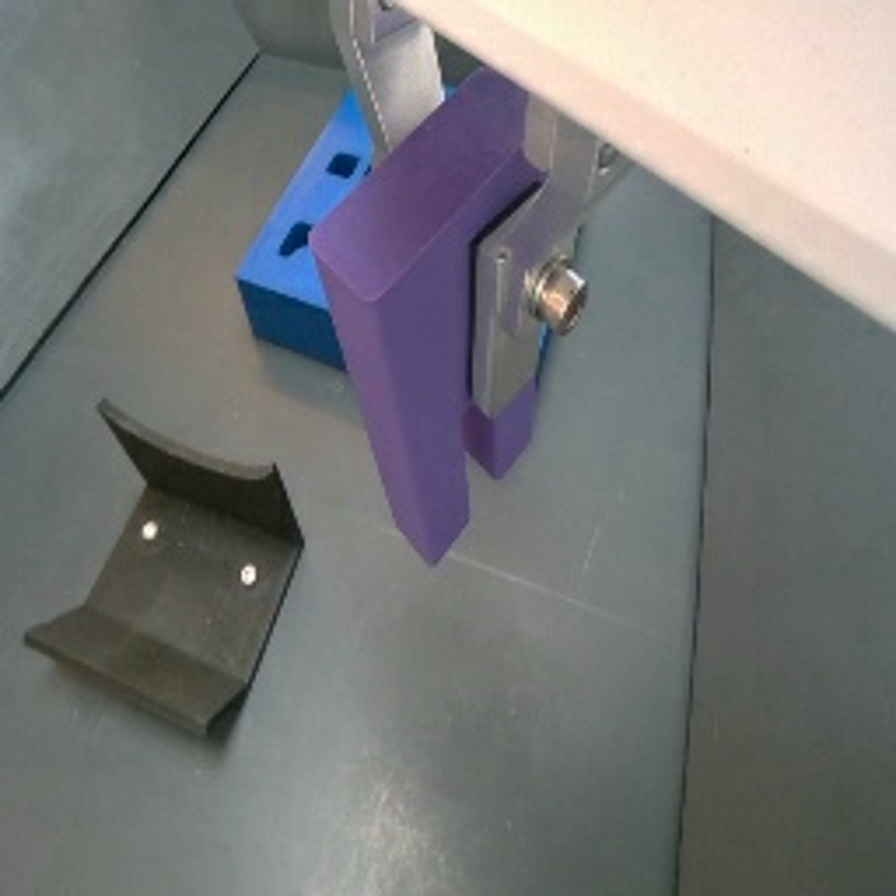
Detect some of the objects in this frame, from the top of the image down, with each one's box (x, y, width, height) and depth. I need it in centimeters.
1. blue block: [238, 94, 136, 277], 39.7 cm
2. black plastic bracket: [24, 402, 280, 333], 34.0 cm

